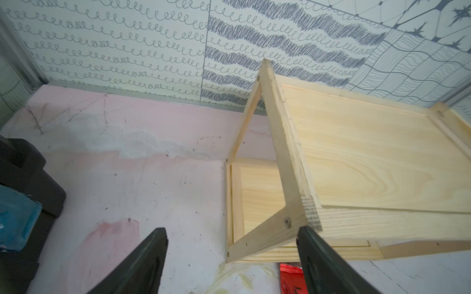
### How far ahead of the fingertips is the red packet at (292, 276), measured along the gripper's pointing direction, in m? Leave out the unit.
0.083

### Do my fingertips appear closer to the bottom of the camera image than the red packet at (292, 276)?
no

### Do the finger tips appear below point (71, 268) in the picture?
no

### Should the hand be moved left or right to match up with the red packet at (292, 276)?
right

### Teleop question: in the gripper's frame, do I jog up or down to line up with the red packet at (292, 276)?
down

